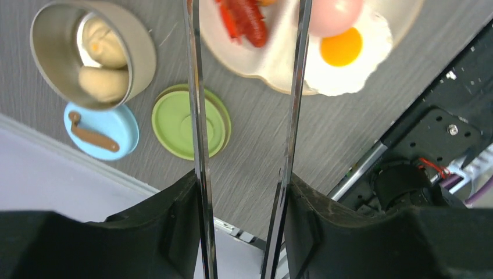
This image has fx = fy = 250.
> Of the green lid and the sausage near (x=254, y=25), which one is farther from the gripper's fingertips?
the green lid
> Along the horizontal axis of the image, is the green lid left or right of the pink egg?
left
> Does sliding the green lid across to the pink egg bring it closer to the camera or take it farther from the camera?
closer
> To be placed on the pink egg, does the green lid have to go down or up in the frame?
up
